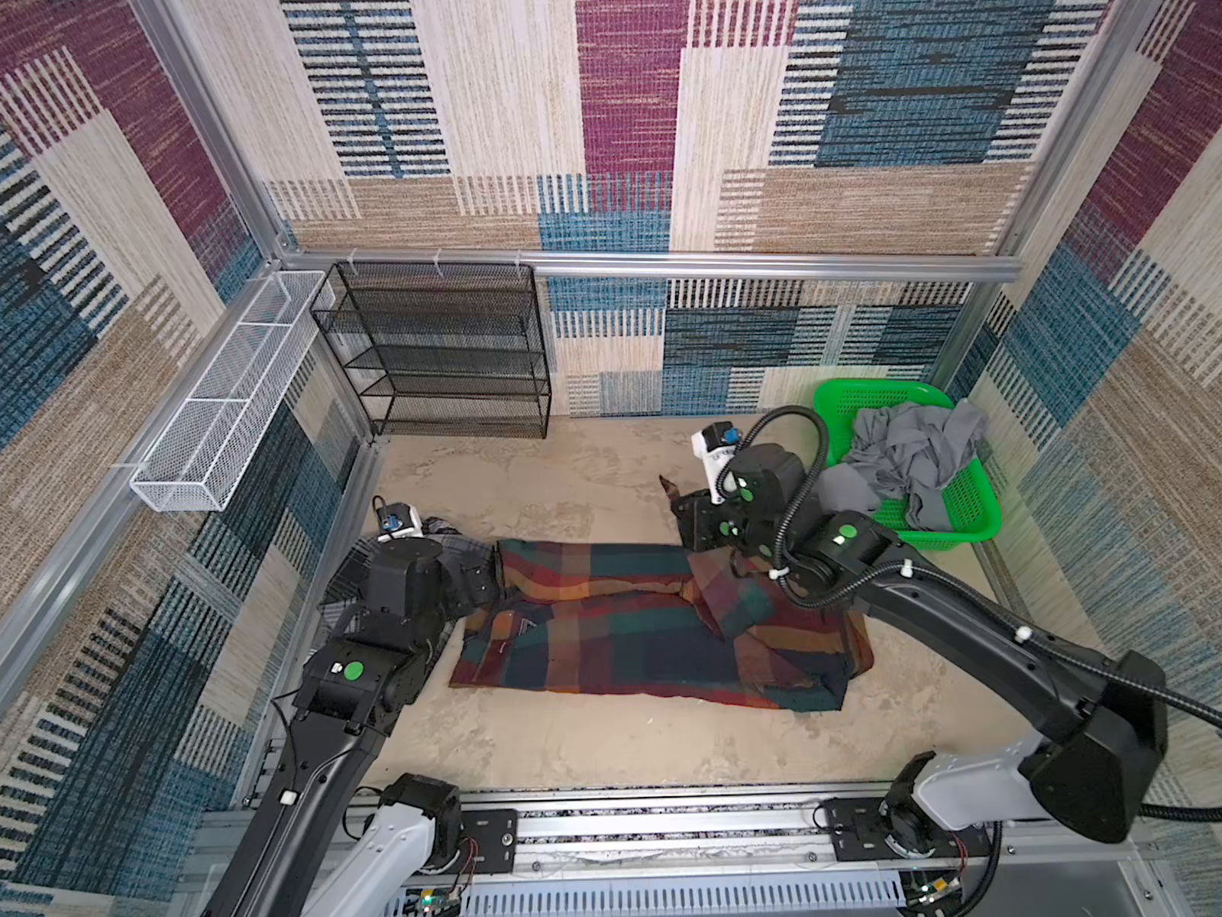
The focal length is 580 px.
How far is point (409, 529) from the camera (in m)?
0.631
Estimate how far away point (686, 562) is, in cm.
76.0
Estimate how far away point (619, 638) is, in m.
0.907
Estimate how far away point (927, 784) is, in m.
0.629
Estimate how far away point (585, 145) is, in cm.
84.2
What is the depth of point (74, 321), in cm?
60.3
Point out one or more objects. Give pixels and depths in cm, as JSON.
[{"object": "black wire mesh shelf", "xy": [432, 349], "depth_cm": 113.0}, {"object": "white wire mesh tray", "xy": [201, 459], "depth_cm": 71.7}]
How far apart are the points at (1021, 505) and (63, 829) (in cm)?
133.0
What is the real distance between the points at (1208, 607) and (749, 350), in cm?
75.9
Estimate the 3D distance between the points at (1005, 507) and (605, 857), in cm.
85.7
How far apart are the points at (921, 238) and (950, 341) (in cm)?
24.2
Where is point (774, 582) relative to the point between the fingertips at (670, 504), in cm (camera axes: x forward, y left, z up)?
-21.0, -8.3, -6.5
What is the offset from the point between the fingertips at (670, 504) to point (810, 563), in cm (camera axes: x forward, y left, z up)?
-22.9, -11.2, -4.4
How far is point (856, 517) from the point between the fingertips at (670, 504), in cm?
26.5
